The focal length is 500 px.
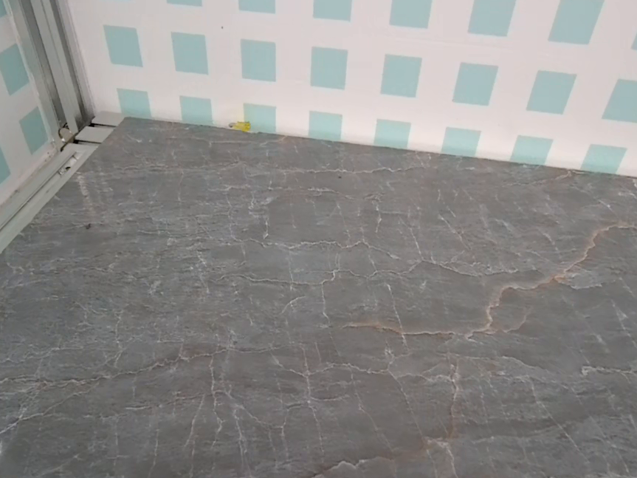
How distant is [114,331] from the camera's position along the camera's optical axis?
0.256 metres

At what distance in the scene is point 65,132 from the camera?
459 mm

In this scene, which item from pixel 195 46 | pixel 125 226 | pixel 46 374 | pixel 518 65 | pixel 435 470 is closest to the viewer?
pixel 435 470

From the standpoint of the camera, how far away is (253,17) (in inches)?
16.60

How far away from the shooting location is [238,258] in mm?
304

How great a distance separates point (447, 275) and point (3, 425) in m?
0.243

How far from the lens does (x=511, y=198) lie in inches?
14.43

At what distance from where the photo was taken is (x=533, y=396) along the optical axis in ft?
0.775

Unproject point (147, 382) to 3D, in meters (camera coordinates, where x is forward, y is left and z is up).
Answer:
(0.232, 0.083, -0.065)

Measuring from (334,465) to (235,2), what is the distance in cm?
34.8

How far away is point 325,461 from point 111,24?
0.393 m

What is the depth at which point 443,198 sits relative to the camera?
36.3 cm

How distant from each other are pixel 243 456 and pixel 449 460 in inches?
3.54

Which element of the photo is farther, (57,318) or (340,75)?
(340,75)

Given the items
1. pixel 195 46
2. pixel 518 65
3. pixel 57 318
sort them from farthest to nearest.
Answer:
pixel 195 46
pixel 518 65
pixel 57 318

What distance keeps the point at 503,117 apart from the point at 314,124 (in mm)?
162

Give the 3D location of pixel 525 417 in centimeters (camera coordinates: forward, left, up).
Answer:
(22.7, -9.8, -7.9)

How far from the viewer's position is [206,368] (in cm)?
24.0

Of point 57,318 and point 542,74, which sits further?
point 542,74

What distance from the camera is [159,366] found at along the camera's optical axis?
239mm

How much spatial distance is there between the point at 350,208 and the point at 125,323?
165 millimetres

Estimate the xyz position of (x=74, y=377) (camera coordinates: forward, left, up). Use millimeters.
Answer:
(232, 118, -63)

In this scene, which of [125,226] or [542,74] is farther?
[542,74]
